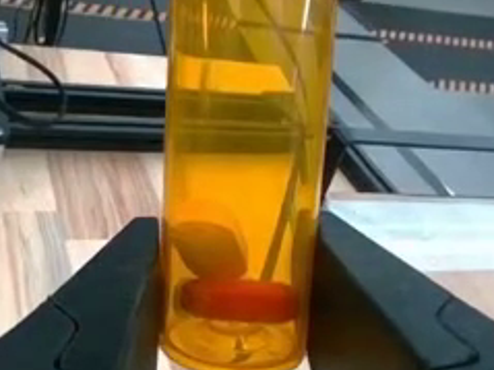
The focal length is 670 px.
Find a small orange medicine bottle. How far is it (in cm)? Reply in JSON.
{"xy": [249, 147], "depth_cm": 9.2}
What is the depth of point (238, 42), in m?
0.089
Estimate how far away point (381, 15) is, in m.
3.638
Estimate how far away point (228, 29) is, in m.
0.089
